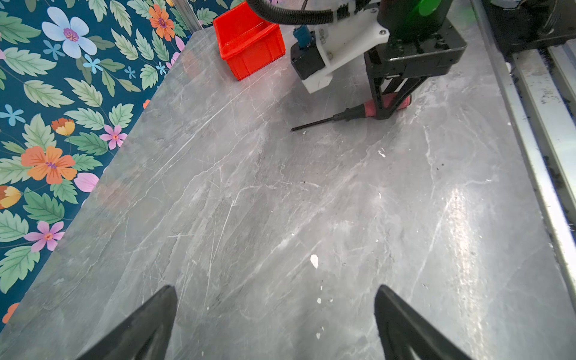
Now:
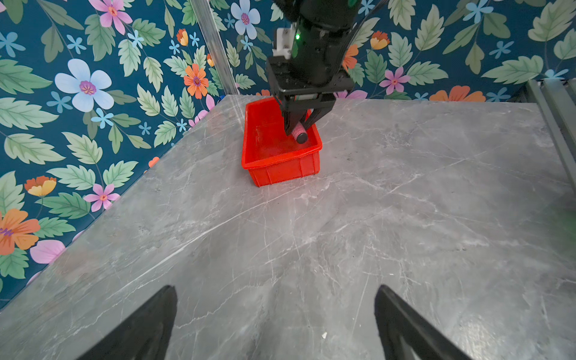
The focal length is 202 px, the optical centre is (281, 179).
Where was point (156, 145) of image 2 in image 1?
[144, 88]
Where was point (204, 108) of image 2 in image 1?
[176, 50]
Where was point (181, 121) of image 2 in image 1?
[159, 64]
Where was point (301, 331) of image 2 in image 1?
[289, 138]
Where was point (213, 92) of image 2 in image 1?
[180, 33]
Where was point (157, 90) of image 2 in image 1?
[129, 34]
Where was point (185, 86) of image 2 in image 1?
[154, 29]
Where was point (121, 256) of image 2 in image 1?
[148, 158]
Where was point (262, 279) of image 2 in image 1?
[256, 126]
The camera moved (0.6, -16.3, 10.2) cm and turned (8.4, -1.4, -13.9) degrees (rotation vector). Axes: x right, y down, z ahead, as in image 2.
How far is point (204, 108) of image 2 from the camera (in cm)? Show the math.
Match in image 1: (176, 50)
Lens distortion: small, but non-square pixels can throw off triangulation
Depth by eye ≈ 64.5 cm
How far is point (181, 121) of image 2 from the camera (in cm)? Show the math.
Match in image 1: (159, 64)
Lens distortion: small, but non-square pixels can throw off triangulation
Depth by eye ≈ 58.4 cm
